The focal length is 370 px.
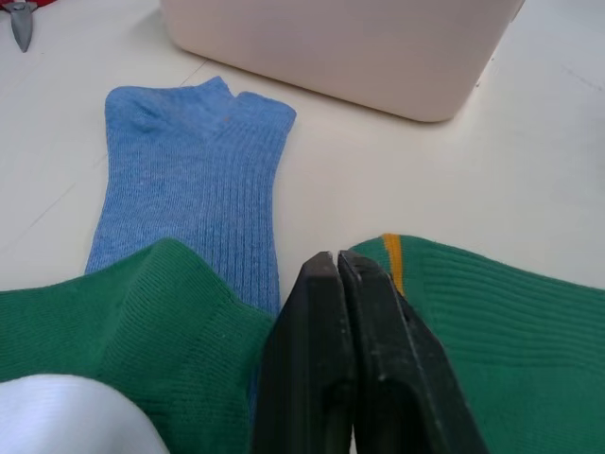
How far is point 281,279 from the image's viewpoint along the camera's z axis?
0.460 ft

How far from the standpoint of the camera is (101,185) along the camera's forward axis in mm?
173

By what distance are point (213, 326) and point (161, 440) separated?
3.0 cm

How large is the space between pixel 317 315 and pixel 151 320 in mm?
49

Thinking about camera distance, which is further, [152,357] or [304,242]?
[304,242]

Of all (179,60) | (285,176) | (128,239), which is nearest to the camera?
(128,239)

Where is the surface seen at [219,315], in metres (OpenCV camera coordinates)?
(-0.023, 0.024, 0.104)

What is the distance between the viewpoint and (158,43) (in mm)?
271

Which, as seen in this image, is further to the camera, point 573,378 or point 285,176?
point 285,176

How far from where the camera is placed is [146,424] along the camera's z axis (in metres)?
0.07

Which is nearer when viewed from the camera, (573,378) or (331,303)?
(331,303)

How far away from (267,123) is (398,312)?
155 mm

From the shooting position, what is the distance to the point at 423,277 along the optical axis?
0.451 feet

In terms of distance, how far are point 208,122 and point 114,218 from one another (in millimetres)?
74

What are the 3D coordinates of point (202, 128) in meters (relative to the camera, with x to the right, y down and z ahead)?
(-0.051, -0.051, 0.190)

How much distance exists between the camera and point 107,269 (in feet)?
0.40

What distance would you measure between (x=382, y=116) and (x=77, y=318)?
0.639 feet

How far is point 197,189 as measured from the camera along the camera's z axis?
0.530 feet

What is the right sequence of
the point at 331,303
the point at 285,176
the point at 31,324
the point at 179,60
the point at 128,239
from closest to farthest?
the point at 331,303, the point at 31,324, the point at 128,239, the point at 285,176, the point at 179,60

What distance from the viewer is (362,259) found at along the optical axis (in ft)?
0.27

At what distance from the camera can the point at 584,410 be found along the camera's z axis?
0.12 m

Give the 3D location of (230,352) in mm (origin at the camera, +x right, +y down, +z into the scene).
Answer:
(-19, 32, 96)

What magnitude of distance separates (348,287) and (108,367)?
0.06 metres
